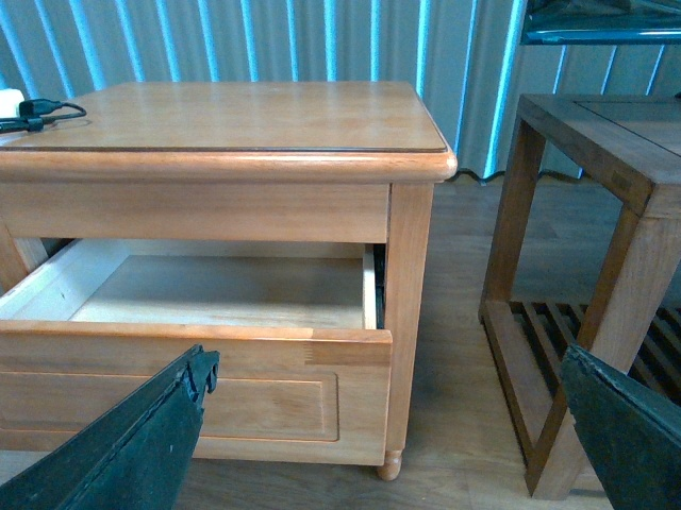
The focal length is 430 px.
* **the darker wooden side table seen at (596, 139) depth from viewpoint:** 0.459 meters.
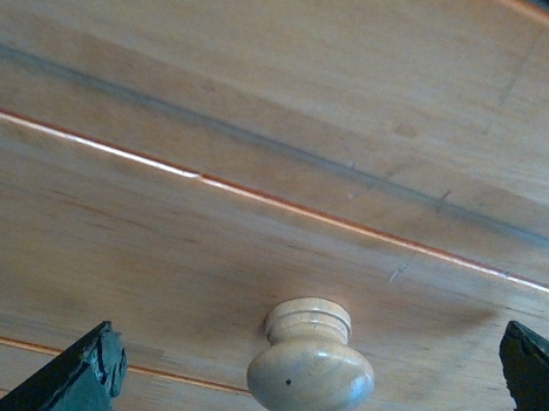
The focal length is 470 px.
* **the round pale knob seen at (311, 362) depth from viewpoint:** 0.085 meters.
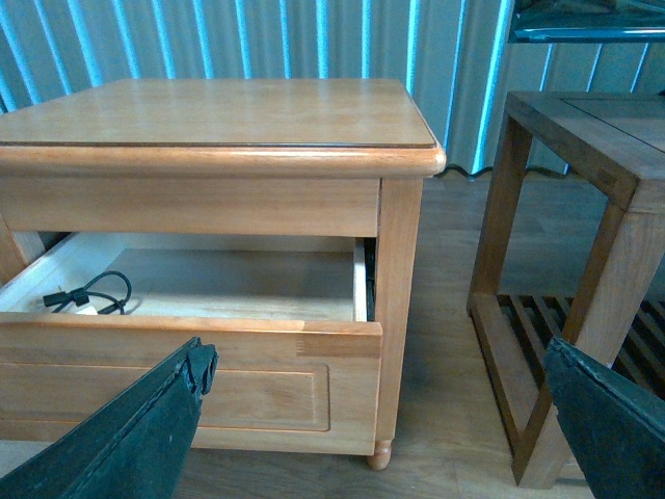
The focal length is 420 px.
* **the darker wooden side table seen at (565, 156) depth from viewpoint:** 0.477 meters.
